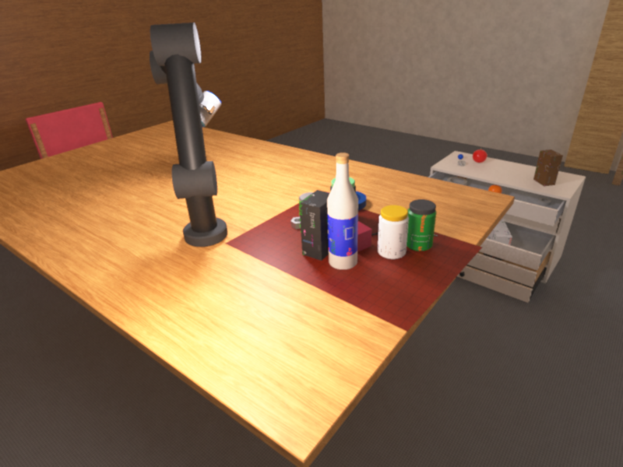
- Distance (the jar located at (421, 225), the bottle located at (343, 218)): 23.3 cm.
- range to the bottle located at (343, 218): 103.7 cm.
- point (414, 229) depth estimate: 114.0 cm.
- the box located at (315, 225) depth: 110.7 cm.
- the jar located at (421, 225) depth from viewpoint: 112.5 cm.
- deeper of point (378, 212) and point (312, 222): Point (378, 212).
